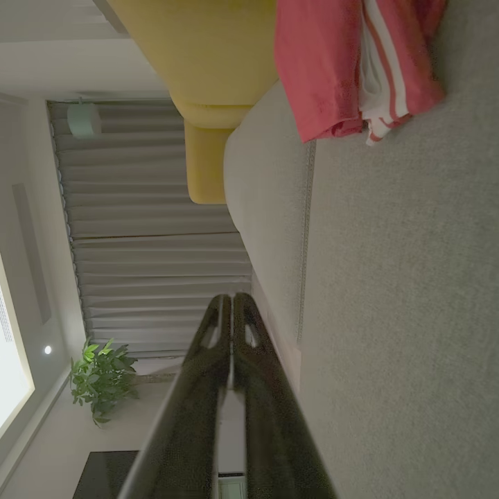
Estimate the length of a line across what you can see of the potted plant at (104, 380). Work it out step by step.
Physical size ~ 57.9 cm
Opposite edges: (83, 353), (120, 400)
Apparent size = sqrt((120 - 83)**2 + (400 - 353)**2) = 60 px
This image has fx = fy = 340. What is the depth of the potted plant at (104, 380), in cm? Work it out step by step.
Depth = focal length * physical size / apparent size = 340 * 57.9 / 60 = 328.1 cm
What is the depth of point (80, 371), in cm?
323.5
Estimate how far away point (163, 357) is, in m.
4.02
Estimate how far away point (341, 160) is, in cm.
28.9
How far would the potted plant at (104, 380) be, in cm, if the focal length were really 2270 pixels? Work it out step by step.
Depth = focal length * physical size / apparent size = 2270 * 57.9 / 60 = 2190.6 cm
